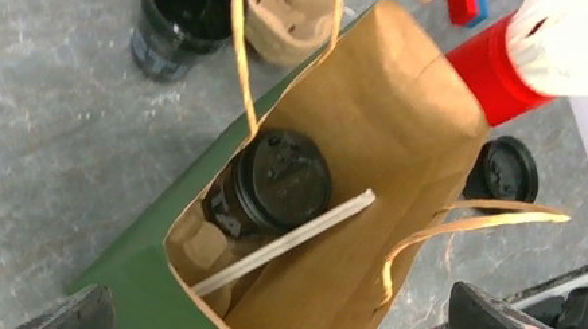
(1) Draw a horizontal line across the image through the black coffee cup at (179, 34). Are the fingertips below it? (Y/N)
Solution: Y
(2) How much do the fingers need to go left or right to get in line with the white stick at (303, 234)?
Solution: 16 mm to the right
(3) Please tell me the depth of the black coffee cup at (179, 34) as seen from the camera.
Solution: 457 mm
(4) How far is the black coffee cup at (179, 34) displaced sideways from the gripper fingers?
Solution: 80 mm to the left
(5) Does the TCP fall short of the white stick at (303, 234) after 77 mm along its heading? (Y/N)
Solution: Y
